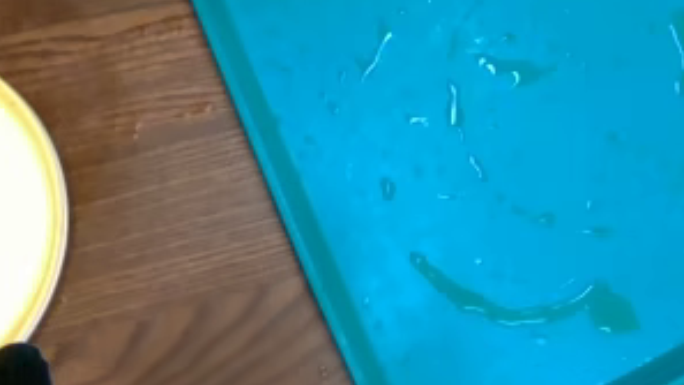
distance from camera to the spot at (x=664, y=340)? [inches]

15.5 in

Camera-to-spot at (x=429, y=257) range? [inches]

15.5 in

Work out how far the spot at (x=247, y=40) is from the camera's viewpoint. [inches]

15.9 in

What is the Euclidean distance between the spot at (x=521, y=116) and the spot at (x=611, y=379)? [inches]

5.8 in

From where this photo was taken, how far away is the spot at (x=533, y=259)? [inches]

15.6 in

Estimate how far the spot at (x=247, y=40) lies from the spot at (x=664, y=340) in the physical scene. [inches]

10.8 in

